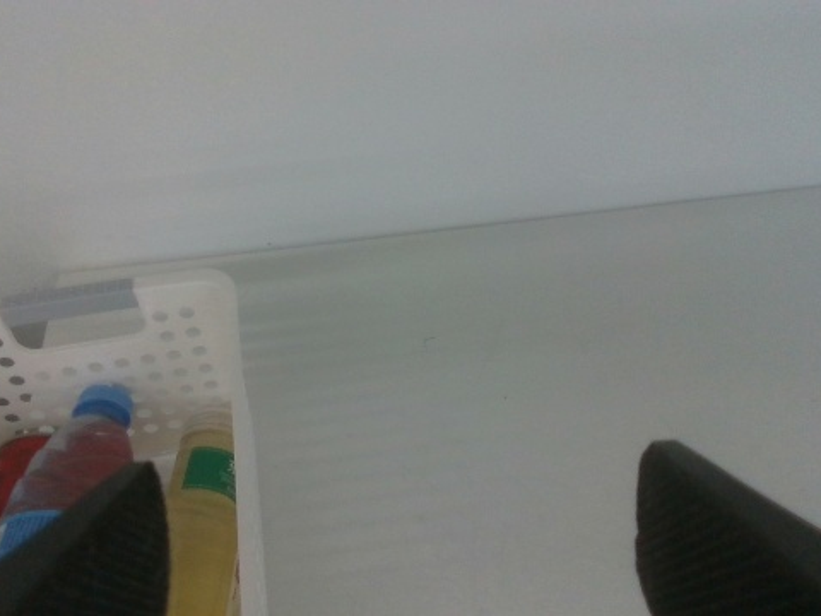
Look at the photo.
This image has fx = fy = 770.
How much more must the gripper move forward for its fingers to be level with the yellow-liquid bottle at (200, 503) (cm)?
26 cm.
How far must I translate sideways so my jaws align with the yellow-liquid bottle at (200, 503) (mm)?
Left: 103 mm.
